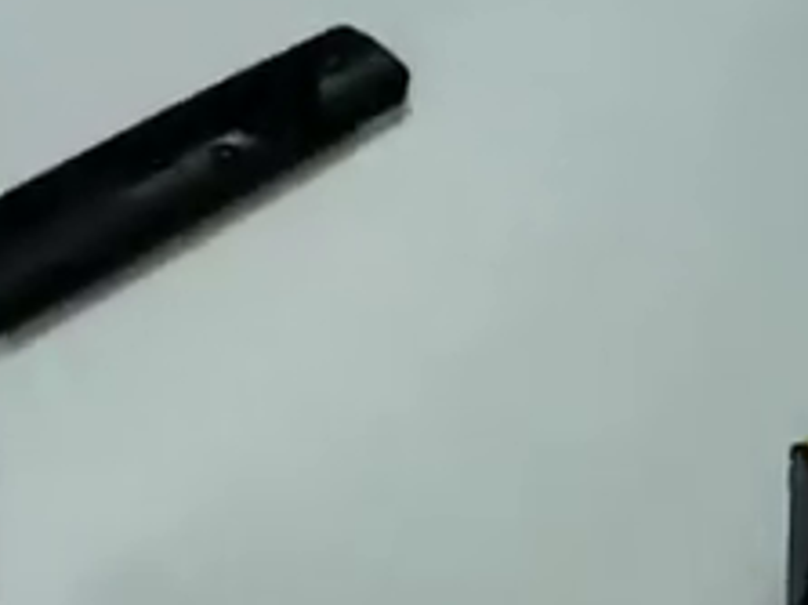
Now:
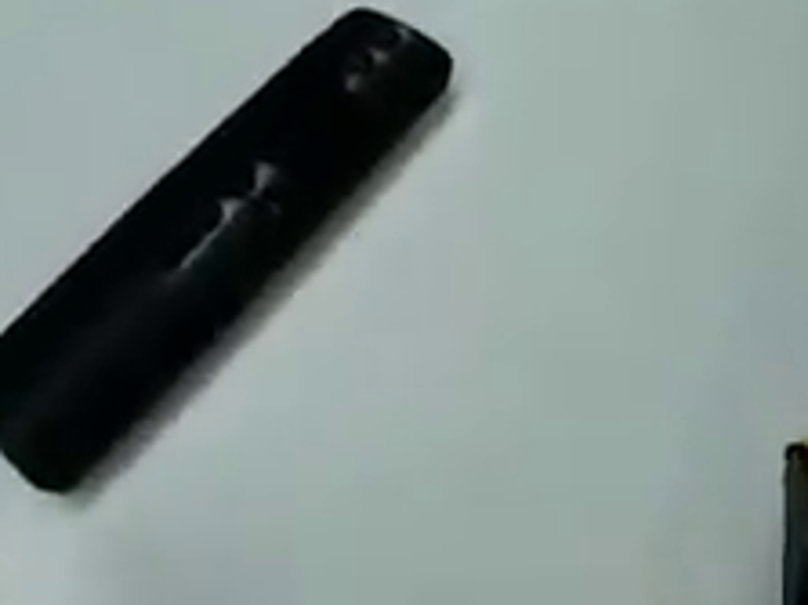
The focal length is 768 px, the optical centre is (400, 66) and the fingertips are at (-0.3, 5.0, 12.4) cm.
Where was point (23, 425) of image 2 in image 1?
out of view
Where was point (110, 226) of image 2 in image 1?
[86, 149]
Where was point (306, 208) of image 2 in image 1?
[253, 168]
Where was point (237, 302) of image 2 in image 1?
[176, 225]
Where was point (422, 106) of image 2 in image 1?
[375, 111]
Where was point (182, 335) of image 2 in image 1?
[124, 240]
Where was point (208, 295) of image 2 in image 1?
[154, 216]
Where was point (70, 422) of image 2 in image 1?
[12, 297]
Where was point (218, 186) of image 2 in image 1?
[189, 136]
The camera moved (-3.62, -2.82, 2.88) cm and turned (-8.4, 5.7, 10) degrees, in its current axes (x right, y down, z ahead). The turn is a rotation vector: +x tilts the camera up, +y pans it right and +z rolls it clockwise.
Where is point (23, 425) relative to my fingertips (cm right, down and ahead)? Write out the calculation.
Same point in image 1: out of view, so can't triangulate
Depth ≈ 13.8 cm
Right of the camera ≈ -8.1 cm
Down from the camera ≈ 7.7 cm
From the fingertips = (right, down, depth) - fingertips = (-8.1, 7.7, 13.8) - (-0.3, 5.0, 12.4) = (-7.8, 2.7, 1.4) cm
If I closed now, would that point be between the fingertips? no
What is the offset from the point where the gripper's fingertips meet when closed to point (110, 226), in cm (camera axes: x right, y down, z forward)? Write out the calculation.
Same point in image 1: (86, 149)
Lens distortion: large, but it has little effect on this depth
With the camera's turn undone = (86, 149) rotated by (8.4, -5.7, -10) degrees = (7, 100)
Parallax in y = 100 - 226 = -126 px
Pixels from centre = 100 - 66 = 34 px
Depth = (focal length × move down - pixels from centre × move ahead) / parallax = (768 × (-2.82) - 34 × 2.88) / (-126) = (-2165.76 - 97.92) / (-126) = -2263.68 / (-126) = 18.0 cm
Right of the camera ≈ -7.3 cm
Down from the camera ≈ 4.0 cm
From the fingertips = (right, down, depth) - fingertips = (-7.3, 4.0, 18.0) - (-0.3, 5.0, 12.4) = (-7.0, -1.0, 5.6) cm
If I closed now, would that point be between the fingertips? no
